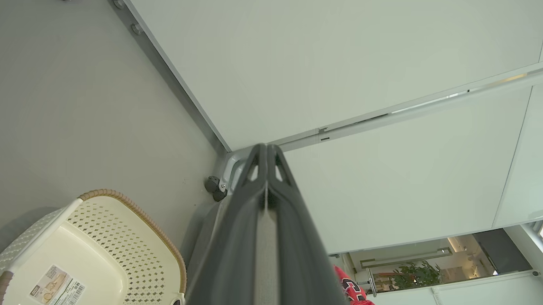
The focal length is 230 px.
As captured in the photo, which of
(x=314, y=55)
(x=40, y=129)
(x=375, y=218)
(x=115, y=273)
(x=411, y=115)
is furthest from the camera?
(x=375, y=218)

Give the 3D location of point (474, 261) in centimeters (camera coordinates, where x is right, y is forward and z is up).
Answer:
(319.2, 372.6, -172.4)

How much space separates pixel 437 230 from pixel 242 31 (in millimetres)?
1459

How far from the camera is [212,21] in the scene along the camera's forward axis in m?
0.666

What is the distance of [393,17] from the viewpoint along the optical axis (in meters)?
0.653

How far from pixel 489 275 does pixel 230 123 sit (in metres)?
4.726

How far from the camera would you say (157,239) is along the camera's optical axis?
0.467 metres

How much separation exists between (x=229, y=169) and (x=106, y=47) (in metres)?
0.601

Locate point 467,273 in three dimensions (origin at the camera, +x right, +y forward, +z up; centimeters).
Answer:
(305.0, 368.5, -188.0)

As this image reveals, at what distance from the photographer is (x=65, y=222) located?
40.2 cm

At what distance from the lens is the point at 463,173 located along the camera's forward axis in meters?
1.052

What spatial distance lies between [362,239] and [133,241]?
4.327ft

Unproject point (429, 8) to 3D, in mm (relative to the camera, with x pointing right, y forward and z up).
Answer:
(445, 634, 406)

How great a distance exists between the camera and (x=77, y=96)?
506 millimetres

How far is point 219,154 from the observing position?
105.5 cm

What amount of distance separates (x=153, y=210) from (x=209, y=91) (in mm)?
443

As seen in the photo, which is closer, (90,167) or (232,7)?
(90,167)

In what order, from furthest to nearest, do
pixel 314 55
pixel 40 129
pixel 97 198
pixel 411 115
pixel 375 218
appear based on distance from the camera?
pixel 375 218, pixel 411 115, pixel 314 55, pixel 40 129, pixel 97 198

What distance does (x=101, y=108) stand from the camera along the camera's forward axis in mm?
559

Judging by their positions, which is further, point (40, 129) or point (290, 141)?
point (290, 141)

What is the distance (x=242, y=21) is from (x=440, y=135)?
85.5 centimetres

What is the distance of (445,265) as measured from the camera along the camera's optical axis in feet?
12.512

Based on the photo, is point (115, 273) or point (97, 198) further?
point (115, 273)
